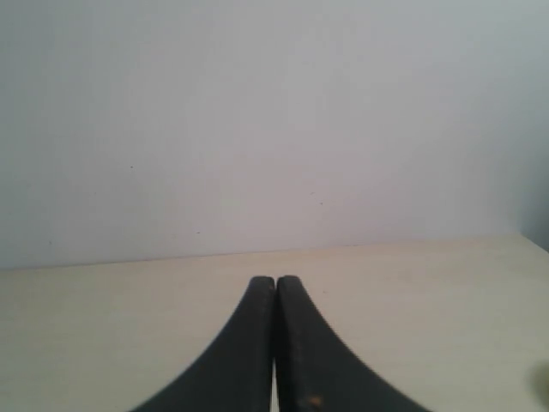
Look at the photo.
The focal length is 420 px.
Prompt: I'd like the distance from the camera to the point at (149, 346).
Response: 19.8 in

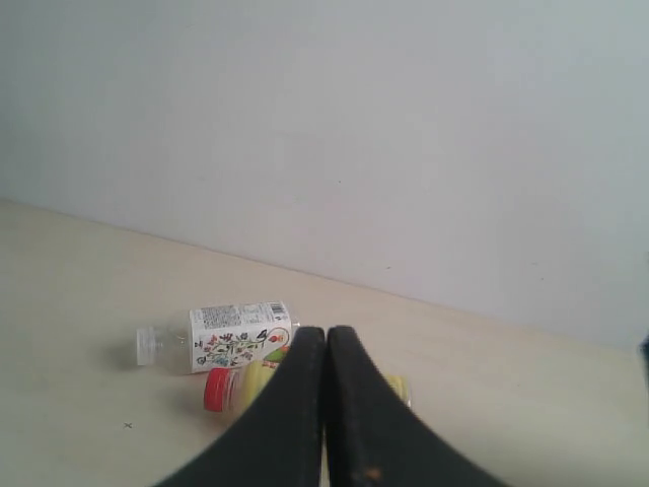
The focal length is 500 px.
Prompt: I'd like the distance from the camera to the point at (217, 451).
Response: 2.7 in

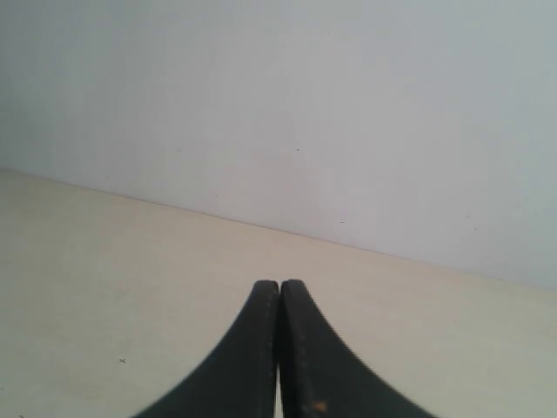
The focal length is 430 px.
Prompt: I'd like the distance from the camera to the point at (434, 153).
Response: 26.4 in

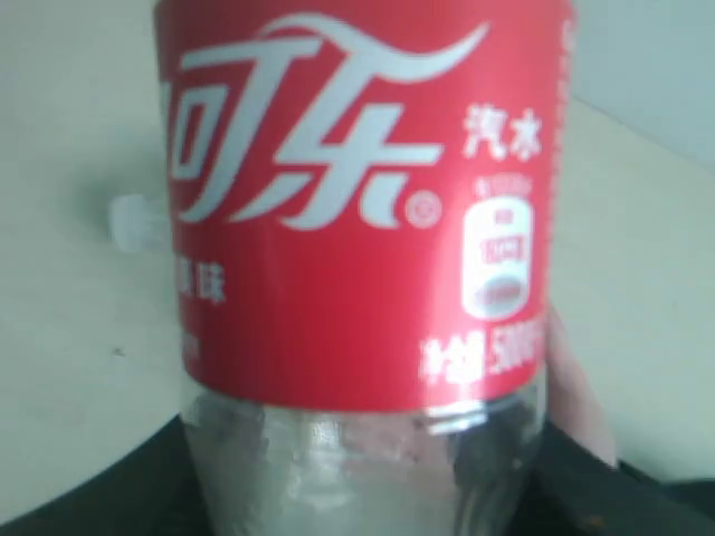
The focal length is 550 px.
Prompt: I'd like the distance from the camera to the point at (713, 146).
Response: 19.6 in

